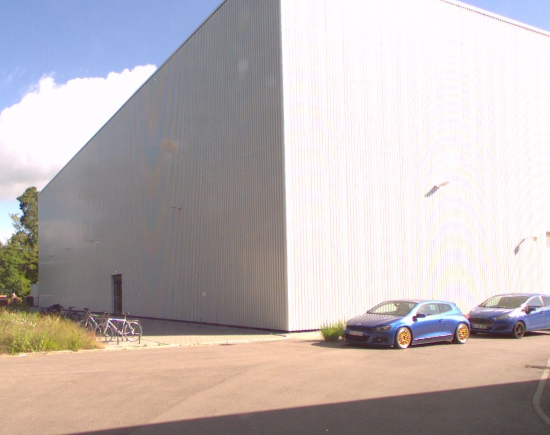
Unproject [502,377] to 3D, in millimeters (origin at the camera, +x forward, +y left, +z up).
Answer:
(10225, -4130, -3021)

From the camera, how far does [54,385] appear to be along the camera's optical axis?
7244mm

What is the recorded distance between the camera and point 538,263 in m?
28.0

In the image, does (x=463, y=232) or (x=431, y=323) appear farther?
(x=463, y=232)

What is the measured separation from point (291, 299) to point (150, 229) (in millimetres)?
13326

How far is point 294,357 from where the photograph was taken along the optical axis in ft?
38.0

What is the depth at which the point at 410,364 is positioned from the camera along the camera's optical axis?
11.6 meters

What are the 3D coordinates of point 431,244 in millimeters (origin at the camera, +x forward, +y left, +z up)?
(23521, -6416, -1274)

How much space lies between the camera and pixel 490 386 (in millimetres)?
9198

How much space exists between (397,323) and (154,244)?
17.4m

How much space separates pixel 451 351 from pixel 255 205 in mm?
9223

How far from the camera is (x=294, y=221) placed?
19.2 m

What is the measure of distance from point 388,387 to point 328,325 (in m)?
8.01

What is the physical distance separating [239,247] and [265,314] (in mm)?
3263

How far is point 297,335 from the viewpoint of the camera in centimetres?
1786

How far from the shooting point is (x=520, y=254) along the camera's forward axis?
27181mm

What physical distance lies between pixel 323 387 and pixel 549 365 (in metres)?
6.78

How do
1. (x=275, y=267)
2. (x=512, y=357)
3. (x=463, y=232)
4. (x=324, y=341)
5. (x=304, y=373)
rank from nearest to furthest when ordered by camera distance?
(x=304, y=373)
(x=512, y=357)
(x=324, y=341)
(x=275, y=267)
(x=463, y=232)

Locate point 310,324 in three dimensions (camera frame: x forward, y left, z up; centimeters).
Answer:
(1900, -121, -395)

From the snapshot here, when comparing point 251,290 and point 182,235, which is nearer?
point 251,290

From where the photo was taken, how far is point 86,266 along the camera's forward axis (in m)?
40.1

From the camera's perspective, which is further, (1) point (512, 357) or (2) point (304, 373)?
(1) point (512, 357)

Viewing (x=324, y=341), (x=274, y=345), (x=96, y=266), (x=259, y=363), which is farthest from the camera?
(x=96, y=266)
